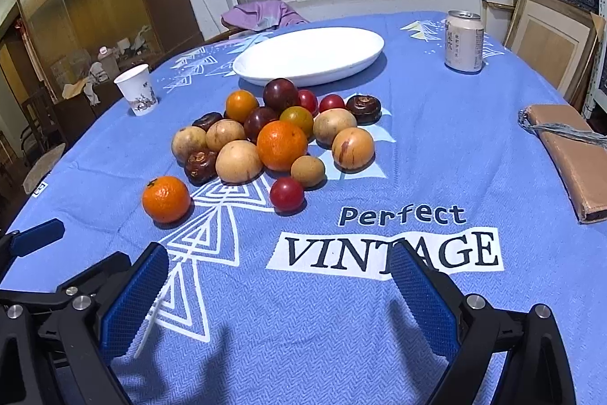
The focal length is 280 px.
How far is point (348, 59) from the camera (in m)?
0.43
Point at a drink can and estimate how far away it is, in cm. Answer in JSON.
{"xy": [464, 28], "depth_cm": 29.8}
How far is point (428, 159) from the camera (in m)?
0.23
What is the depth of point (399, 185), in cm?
21.8
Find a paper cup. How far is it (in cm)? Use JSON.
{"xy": [135, 83], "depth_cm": 44.5}
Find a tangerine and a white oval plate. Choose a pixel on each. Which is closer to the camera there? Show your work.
Tangerine: pixel (282, 142), depth ≈ 24.6 cm
White oval plate: pixel (312, 57), depth ≈ 47.4 cm
Depths: 24.6 < 47.4
Closer to the camera: tangerine
